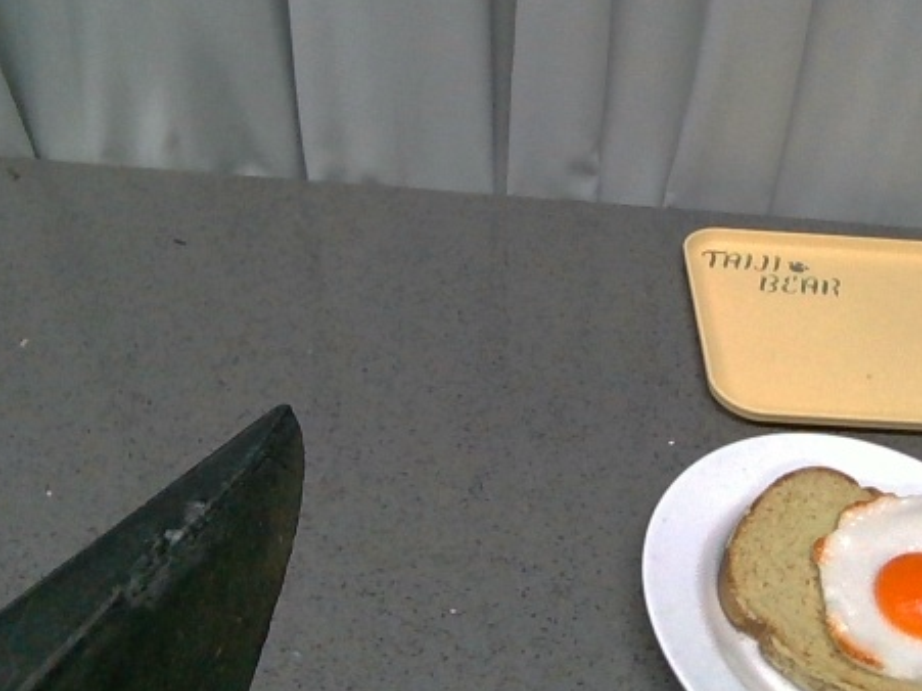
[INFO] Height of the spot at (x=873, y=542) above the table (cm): 6.1
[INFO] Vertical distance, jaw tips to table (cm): 27.4
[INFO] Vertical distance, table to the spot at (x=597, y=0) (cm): 18.6
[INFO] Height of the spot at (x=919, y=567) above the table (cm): 6.5
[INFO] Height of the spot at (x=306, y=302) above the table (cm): 0.0
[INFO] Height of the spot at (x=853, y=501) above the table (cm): 5.7
